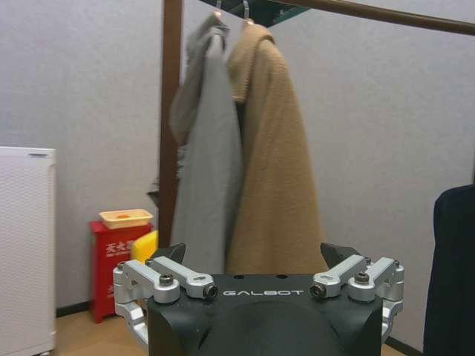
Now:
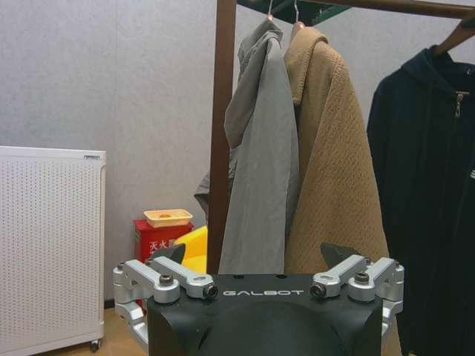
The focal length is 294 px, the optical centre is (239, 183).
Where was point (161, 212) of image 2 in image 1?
[119, 212]
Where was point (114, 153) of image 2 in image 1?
[65, 151]
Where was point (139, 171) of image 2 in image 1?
[94, 170]
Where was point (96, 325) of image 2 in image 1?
[46, 336]
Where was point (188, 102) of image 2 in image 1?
[146, 98]
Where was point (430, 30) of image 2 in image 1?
[379, 35]
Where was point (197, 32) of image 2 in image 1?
[155, 26]
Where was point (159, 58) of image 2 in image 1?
[115, 52]
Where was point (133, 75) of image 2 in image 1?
[85, 68]
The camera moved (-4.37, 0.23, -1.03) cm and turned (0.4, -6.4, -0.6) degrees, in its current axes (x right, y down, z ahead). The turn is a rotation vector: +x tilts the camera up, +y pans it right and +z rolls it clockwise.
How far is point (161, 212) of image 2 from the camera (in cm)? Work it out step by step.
Match in image 1: (119, 212)
Lens distortion: small
Without the rotation = (119, 212) rotated by (-0.4, 6.4, 0.6) degrees = (155, 212)
Disparity in x = 155 − 161 = -6 px, too small to triangulate
Estimated depth ≈ 202.2 cm
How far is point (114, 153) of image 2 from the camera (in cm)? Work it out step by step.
Match in image 1: (65, 151)
Lens distortion: small
Without the rotation = (65, 151) rotated by (-0.4, 6.4, 0.6) degrees = (107, 153)
Disparity in x = 107 − 114 = -7 px, too small to triangulate
Estimated depth ≈ 189.1 cm
